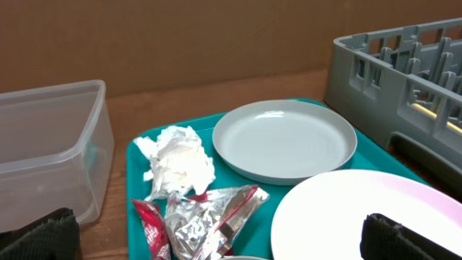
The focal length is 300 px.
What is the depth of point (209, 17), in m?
0.567
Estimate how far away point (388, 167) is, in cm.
34.8
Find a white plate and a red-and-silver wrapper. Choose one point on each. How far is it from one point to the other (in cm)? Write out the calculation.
White plate: pixel (284, 140), depth ≈ 41.9 cm
Red-and-silver wrapper: pixel (206, 218), depth ≈ 27.5 cm
Gap in the image plane ≈ 11.9 cm
Depth gap = 41.9 − 27.5 = 14.4 cm
Straight-line distance = √(gap in the image plane² + depth gap²) = √(11.9² + 14.4²) = 18.7 cm
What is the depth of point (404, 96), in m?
0.359
